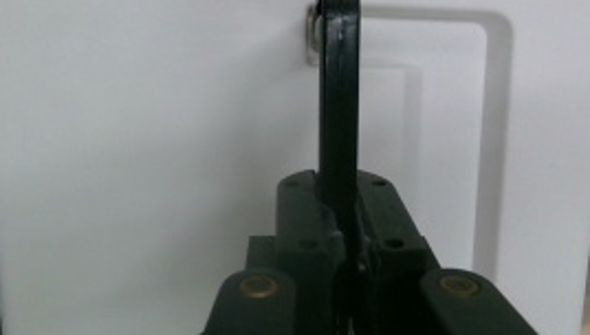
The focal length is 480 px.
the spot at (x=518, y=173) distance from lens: 0.18 meters
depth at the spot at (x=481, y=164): 0.17 meters
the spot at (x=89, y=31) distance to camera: 0.14 meters
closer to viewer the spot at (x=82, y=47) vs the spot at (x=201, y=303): The spot at (x=82, y=47)
